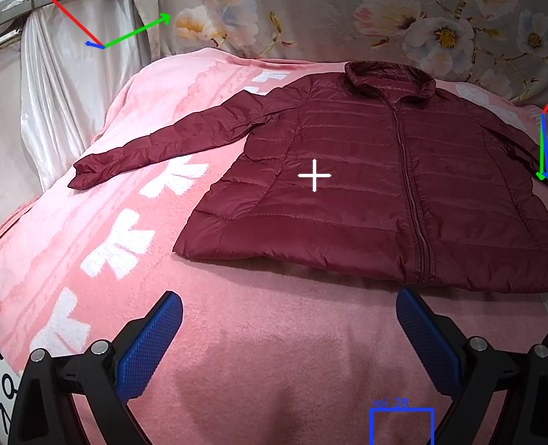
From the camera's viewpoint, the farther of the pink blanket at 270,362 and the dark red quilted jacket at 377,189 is the dark red quilted jacket.
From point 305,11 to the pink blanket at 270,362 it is seventy-four centimetres.
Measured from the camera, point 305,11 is fifty-one centimetres away.
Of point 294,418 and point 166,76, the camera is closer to point 294,418.
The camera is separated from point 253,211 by twenty-nine centimetres.
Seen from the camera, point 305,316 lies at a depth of twenty-two centimetres.
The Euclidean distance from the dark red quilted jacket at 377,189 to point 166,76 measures sixty-five centimetres.
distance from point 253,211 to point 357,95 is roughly forty centimetres
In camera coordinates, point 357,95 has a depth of fifty centimetres.
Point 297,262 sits twenty-two centimetres from the camera.
